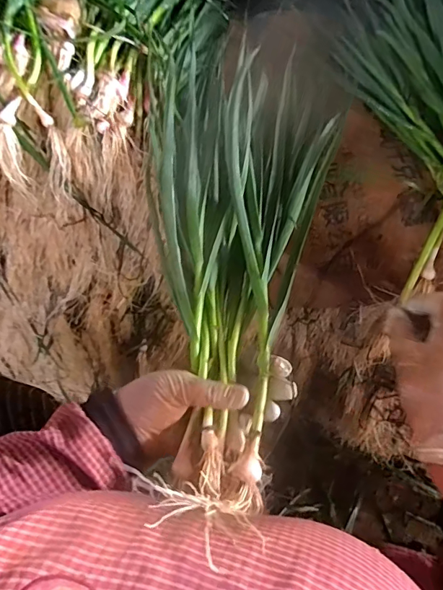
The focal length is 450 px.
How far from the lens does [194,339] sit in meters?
0.384

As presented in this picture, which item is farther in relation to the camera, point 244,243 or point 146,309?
point 146,309

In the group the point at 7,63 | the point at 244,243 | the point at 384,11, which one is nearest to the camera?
the point at 244,243

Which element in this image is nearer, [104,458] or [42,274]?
[104,458]

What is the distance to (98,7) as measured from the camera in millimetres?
542

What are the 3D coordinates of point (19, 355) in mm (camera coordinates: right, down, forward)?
(-347, 104, 763)

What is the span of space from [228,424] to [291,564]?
0.423 ft

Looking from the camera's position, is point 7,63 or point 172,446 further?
point 7,63

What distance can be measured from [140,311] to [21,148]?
24.8 cm

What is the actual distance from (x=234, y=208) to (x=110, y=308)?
0.868 feet

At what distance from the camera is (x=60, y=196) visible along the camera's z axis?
50.4 cm

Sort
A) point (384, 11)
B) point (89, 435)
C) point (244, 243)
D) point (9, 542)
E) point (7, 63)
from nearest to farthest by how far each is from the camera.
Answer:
point (9, 542) < point (89, 435) < point (244, 243) < point (7, 63) < point (384, 11)

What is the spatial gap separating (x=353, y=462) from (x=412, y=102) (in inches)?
24.66

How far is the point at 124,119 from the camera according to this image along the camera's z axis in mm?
491

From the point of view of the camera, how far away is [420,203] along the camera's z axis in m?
0.460

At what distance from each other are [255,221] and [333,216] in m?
0.101

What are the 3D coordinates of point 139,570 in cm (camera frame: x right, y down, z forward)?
(-4.4, 14.8, 23.9)

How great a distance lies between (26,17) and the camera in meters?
0.492

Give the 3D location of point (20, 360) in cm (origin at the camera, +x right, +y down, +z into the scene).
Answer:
(-35.2, 11.6, 78.0)

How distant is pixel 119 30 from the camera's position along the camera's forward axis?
53.0cm

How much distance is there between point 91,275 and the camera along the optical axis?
2.027ft

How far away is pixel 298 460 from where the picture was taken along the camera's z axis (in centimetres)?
84.0

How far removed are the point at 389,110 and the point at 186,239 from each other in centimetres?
29.6
